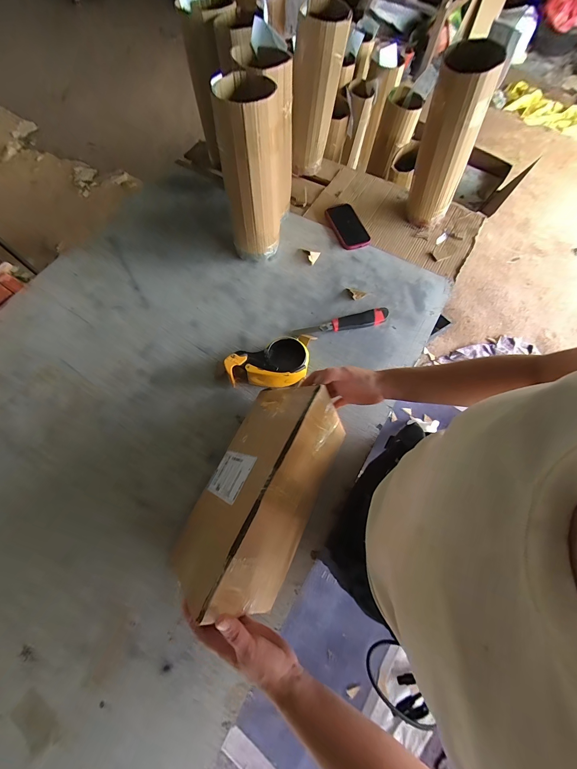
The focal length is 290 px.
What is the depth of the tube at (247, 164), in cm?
63.6
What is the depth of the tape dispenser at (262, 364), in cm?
61.8
